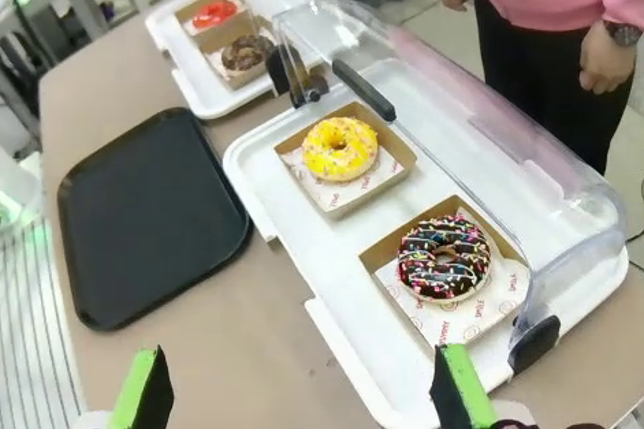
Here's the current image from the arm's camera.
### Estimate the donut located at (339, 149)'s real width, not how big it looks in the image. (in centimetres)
9

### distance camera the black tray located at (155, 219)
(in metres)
0.66

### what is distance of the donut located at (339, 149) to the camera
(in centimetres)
63

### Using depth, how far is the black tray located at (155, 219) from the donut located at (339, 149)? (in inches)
11

